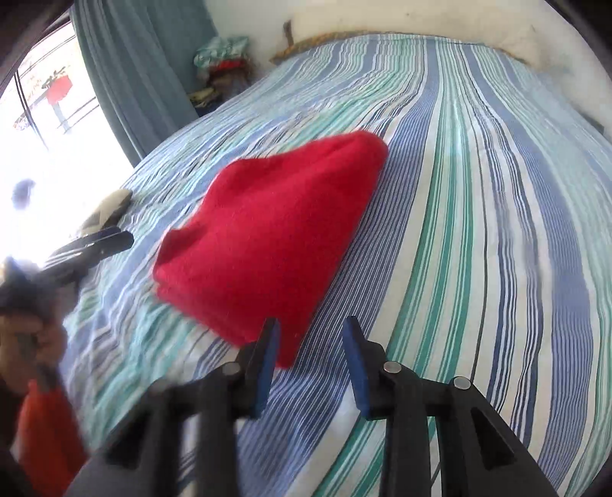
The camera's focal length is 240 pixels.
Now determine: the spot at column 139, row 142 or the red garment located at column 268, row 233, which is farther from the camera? spot at column 139, row 142
